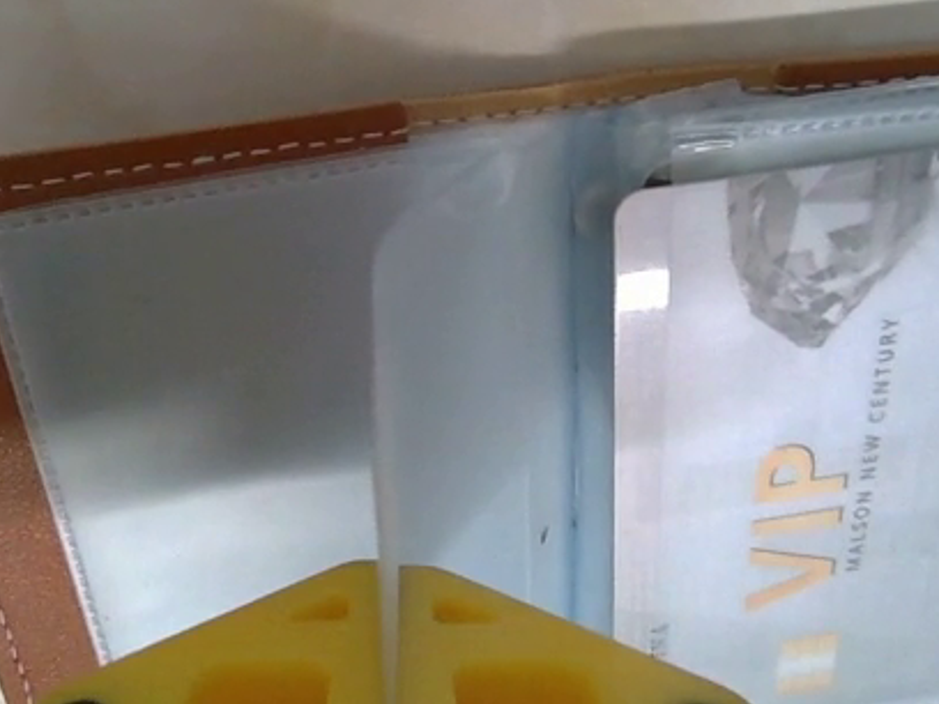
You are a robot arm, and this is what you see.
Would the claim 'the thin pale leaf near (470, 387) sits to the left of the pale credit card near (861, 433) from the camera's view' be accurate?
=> Yes
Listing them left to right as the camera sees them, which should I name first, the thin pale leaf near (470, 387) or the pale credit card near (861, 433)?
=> The thin pale leaf
